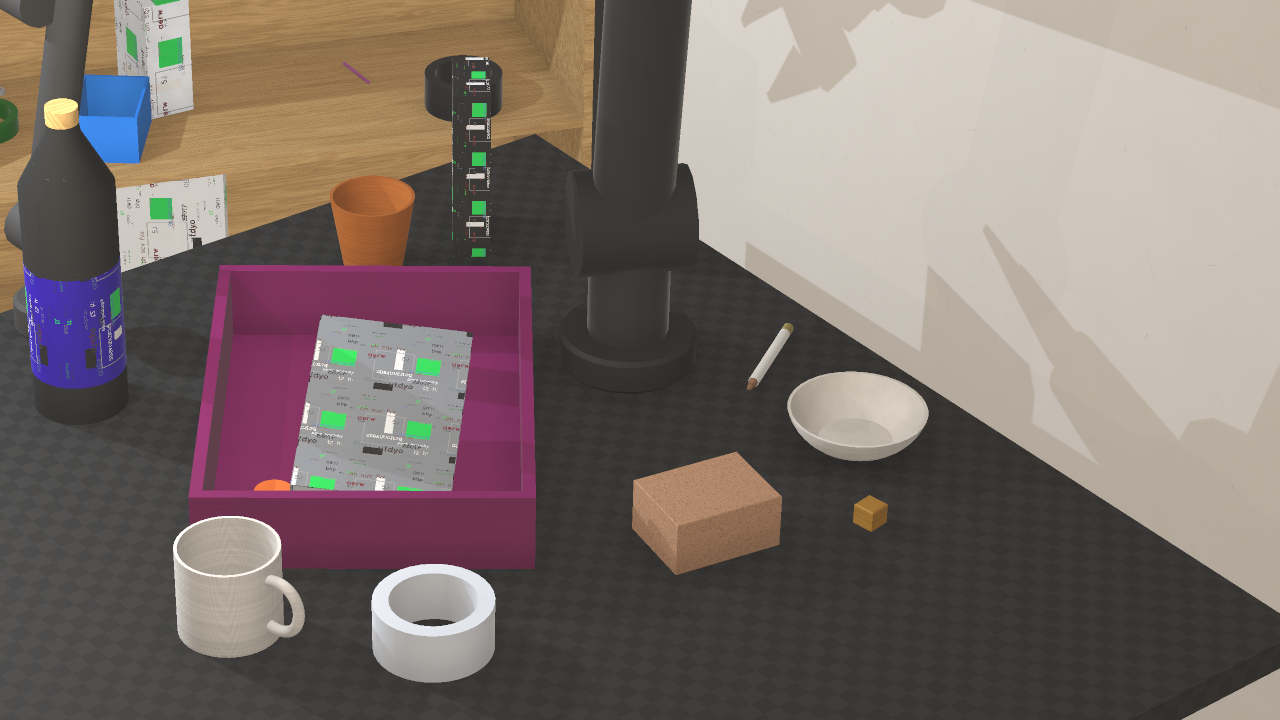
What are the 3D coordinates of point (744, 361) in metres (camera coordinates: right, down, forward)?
(0.101, 0.001, 3.231)

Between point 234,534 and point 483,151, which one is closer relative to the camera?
point 234,534

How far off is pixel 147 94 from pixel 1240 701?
69.06 inches

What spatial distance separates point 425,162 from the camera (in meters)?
4.748

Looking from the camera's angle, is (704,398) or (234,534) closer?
(234,534)

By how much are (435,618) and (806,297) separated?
933 mm

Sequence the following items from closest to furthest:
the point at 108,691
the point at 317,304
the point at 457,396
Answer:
the point at 108,691 → the point at 457,396 → the point at 317,304

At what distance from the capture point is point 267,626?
2805 millimetres

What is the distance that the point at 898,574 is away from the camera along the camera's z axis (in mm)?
2934

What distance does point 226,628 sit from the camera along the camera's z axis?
2.787 metres

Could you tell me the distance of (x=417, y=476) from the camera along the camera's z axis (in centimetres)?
295.2

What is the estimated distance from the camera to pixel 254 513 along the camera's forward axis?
2.883 metres

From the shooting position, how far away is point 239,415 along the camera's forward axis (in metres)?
3.117

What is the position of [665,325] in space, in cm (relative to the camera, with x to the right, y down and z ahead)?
(2.4, -3.3, 319.2)

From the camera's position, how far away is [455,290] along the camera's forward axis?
10.577ft

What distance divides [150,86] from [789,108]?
1117 millimetres

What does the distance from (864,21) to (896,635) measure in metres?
0.825

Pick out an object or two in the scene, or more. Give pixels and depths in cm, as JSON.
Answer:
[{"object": "book", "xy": [382, 407], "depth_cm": 300.2}, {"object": "box", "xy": [706, 513], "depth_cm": 291.3}]
